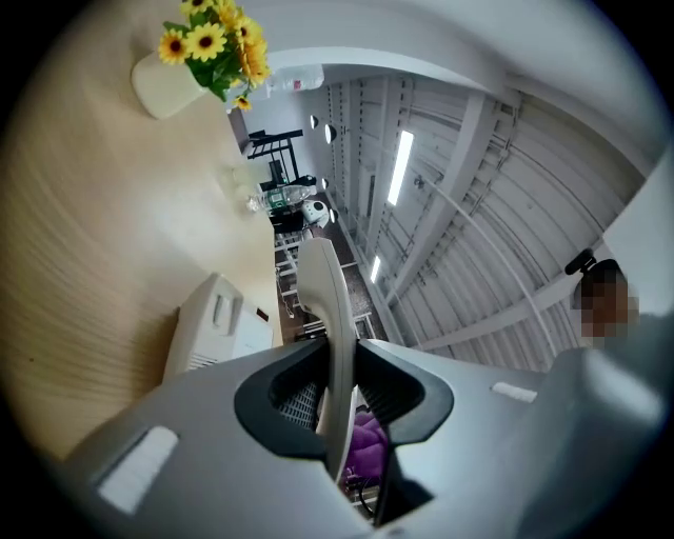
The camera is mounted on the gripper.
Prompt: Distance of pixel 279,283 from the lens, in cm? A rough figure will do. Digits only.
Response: 328

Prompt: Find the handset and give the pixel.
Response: 328,317

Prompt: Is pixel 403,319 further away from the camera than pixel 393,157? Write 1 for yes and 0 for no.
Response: 1

